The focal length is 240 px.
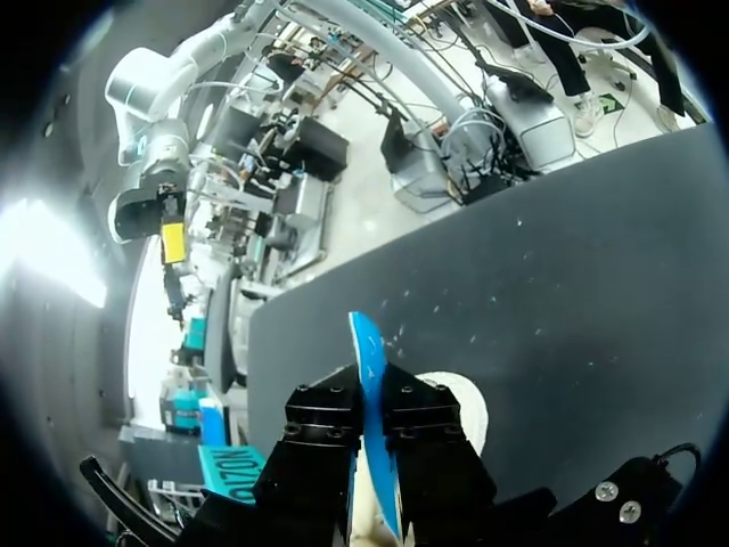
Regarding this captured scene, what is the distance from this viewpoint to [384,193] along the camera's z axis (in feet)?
5.004

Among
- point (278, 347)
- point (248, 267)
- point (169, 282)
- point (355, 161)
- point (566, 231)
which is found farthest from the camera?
point (248, 267)

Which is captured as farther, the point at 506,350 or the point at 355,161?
the point at 355,161

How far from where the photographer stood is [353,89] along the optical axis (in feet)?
2.884

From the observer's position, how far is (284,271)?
2.264 m

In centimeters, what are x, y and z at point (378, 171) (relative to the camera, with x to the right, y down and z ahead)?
(5.6, -79.0, 163.5)

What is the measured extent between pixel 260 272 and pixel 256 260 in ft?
0.576

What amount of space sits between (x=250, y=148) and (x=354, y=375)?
2.304 metres

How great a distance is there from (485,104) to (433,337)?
3.506 ft

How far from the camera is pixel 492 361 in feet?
0.517

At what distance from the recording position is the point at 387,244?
0.276 meters

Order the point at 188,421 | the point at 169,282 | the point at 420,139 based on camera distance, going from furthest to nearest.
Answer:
the point at 188,421, the point at 169,282, the point at 420,139

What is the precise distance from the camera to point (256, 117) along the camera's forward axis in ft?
4.859

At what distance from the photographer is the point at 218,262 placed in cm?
391.0

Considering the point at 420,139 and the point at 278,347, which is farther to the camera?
the point at 420,139

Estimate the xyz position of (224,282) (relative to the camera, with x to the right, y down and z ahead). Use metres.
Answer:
(-0.892, 0.013, 1.279)

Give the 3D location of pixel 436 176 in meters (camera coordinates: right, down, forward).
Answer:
(0.257, -0.406, 0.857)

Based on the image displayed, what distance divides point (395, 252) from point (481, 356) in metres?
0.143

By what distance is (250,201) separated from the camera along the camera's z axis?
1870 millimetres

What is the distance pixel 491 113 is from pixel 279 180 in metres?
2.099

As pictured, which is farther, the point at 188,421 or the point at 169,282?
the point at 188,421

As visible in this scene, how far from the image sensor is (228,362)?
1.013m

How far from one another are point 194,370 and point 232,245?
9.116 ft
